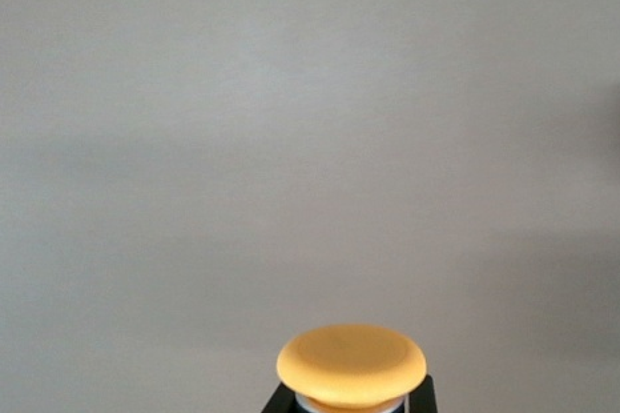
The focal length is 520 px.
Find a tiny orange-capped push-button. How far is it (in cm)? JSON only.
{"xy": [351, 371], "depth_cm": 12.4}
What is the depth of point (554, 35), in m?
0.295
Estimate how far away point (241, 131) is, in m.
0.344
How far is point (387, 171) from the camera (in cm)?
33.3
